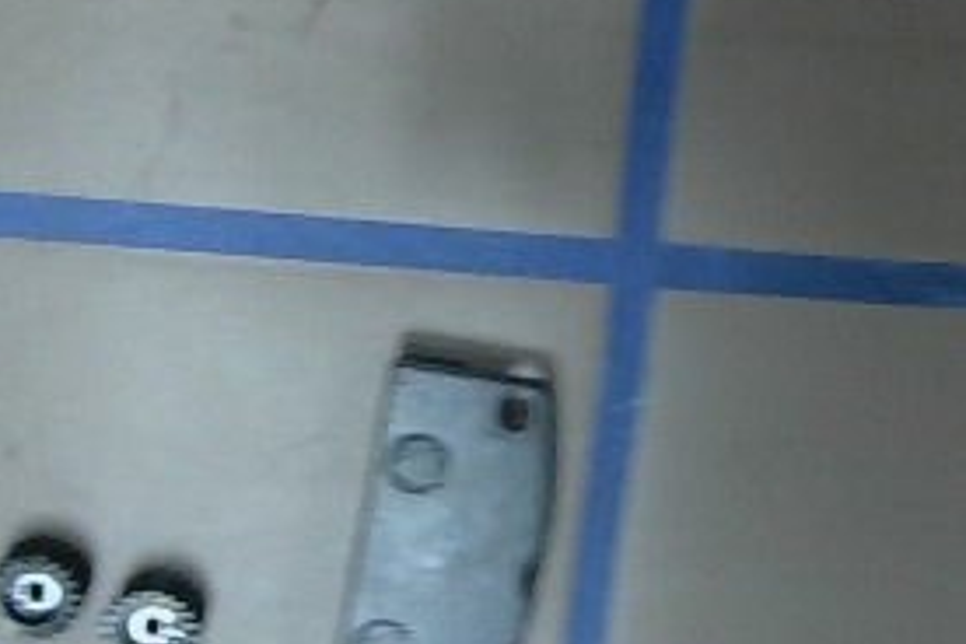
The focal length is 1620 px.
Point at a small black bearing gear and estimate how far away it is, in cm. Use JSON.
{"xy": [36, 582], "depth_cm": 36.5}
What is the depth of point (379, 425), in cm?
35.8
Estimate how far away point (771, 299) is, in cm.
35.1
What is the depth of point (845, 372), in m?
0.355
